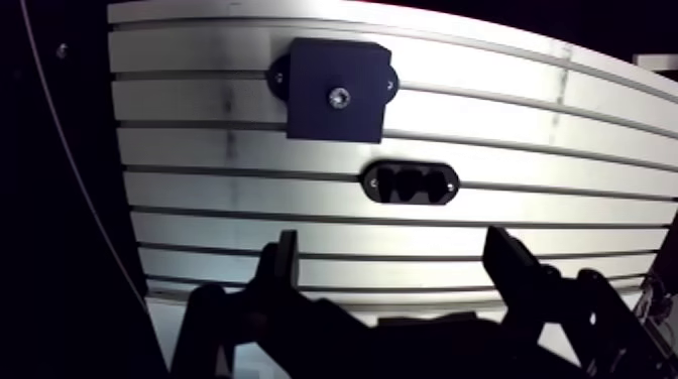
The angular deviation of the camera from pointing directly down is 27 deg.
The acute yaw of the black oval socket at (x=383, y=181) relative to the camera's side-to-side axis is 1 deg.
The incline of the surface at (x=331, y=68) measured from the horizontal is 1 deg.
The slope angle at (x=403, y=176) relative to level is 32 deg.
